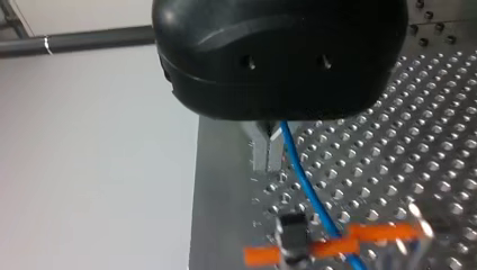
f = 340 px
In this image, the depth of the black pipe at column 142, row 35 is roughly 528 mm.
